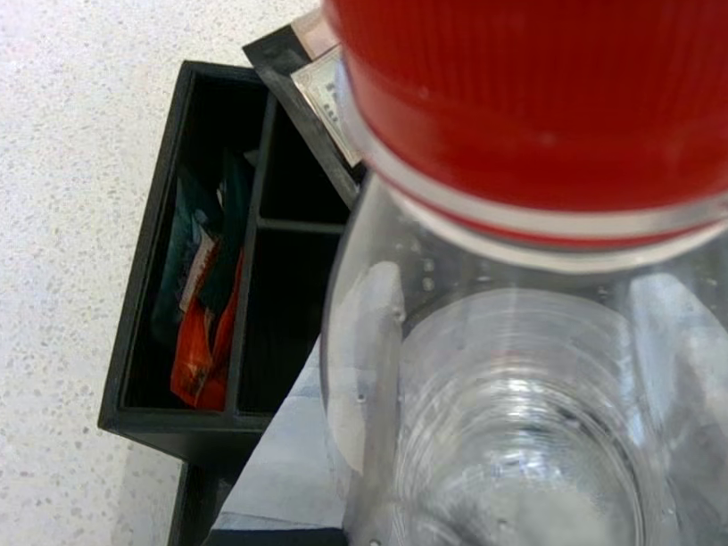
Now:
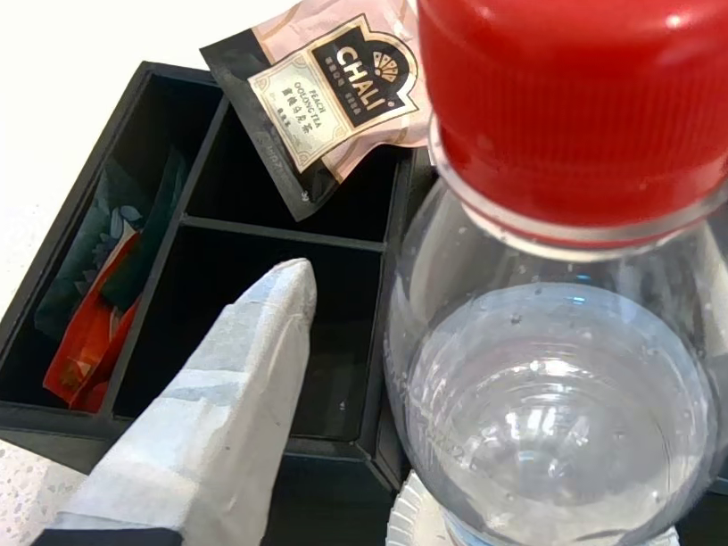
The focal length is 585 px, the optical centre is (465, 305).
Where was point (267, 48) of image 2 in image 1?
[306, 43]
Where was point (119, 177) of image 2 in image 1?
[188, 182]
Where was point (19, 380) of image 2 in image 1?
[144, 387]
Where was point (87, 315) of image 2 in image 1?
[189, 320]
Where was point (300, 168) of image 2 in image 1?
[351, 163]
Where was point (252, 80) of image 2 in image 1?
[294, 76]
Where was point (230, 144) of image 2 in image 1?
[282, 142]
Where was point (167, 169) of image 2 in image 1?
[223, 169]
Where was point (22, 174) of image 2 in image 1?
[28, 163]
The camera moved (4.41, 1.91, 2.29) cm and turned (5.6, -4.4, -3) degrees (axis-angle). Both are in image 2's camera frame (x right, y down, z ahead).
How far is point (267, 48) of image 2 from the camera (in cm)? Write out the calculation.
Match in image 1: (306, 43)
Lens distortion: small
With the camera's turn undone = (306, 43) rotated by (-5.6, 4.4, 3) degrees = (370, 106)
Disparity in x = 370 - 267 = 103 px
Pixels from centre = 370 - 465 = -95 px
Depth = (focal length * move right - pixels from centre * move ahead) / disparity = (585 * 4.41 - (-95) * 2.29) / 103 = (2579.85 - (-217.55)) / 103 = 2797.4 / 103 = 27.2 cm
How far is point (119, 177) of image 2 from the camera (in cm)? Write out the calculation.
Match in image 1: (188, 182)
Lens distortion: small
With the camera's turn undone = (188, 182) rotated by (-5.6, 4.4, 3) degrees = (250, 231)
Disparity in x = 250 - 119 = 131 px
Pixels from centre = 250 - 465 = -215 px
Depth = (focal length * move right - pixels from centre * move ahead) / disparity = (585 * 4.41 - (-215) * 2.29) / 131 = (2579.85 - (-492.35)) / 131 = 3072.2 / 131 = 23.5 cm
